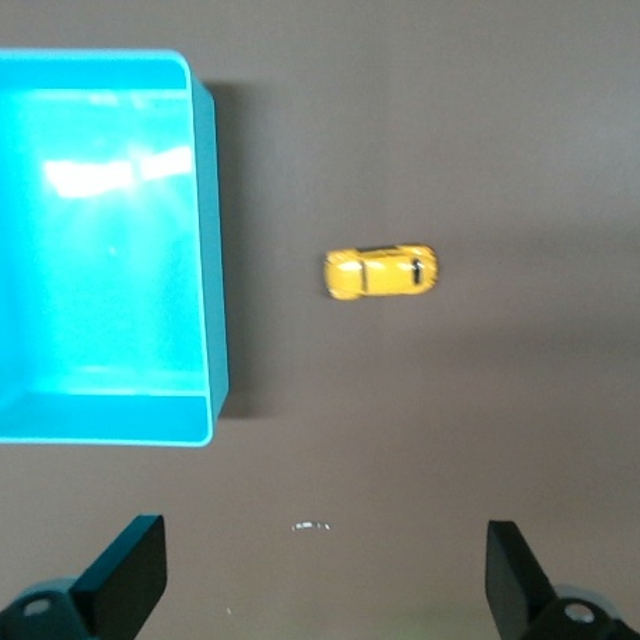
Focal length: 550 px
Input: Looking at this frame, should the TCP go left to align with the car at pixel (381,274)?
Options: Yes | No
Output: No
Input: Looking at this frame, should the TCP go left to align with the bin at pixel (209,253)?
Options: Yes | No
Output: Yes
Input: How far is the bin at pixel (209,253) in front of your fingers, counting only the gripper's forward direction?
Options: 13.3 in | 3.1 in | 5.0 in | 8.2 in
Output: 13.3 in
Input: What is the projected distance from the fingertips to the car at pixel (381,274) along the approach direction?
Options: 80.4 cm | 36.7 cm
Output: 36.7 cm
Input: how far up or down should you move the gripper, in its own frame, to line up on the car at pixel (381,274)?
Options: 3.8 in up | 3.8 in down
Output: 3.8 in up
